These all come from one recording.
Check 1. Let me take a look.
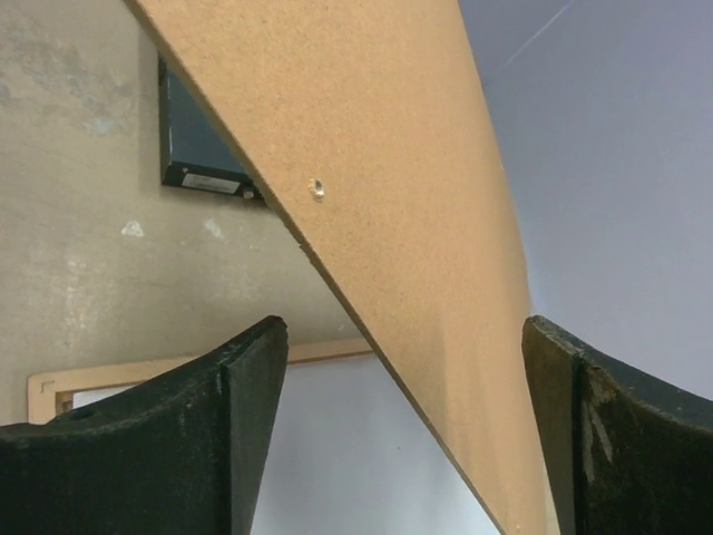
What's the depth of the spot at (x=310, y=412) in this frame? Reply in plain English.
Its depth is about 45.4 cm.
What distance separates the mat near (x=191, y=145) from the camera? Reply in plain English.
46.3 cm, roughly.
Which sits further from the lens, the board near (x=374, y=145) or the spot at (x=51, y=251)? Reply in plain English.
The spot at (x=51, y=251) is further away.
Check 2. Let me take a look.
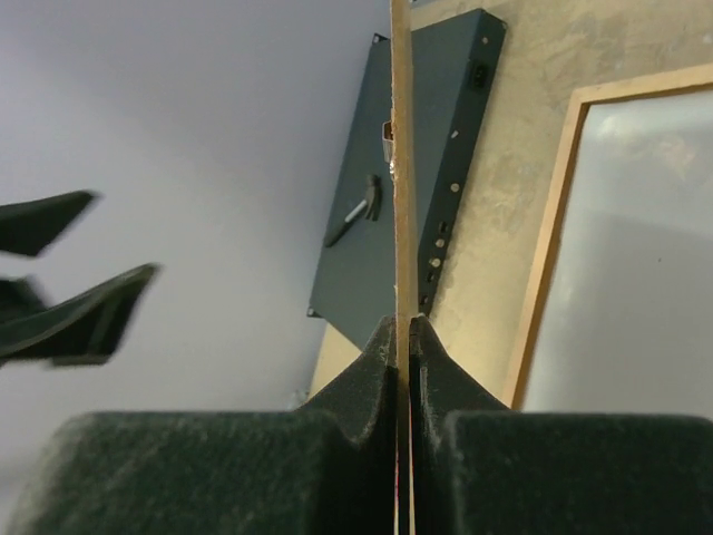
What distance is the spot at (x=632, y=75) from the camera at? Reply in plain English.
It's about 39.6 cm away.
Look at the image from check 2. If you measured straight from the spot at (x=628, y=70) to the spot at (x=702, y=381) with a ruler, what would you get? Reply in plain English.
The distance is about 26.8 cm.
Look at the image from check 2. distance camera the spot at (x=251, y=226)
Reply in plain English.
81.2 cm.
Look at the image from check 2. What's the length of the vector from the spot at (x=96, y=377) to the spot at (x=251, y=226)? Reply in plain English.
Approximately 32.8 cm.
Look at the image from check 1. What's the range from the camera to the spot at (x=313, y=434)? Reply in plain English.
Roughly 44.6 cm from the viewpoint.
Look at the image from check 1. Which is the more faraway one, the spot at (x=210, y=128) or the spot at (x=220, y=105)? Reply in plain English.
The spot at (x=210, y=128) is farther.
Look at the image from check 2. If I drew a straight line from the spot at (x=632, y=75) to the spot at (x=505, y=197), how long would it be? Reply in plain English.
Somewhere around 16.8 cm.
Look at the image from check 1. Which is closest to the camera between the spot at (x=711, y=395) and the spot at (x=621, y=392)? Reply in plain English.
Should be the spot at (x=621, y=392).
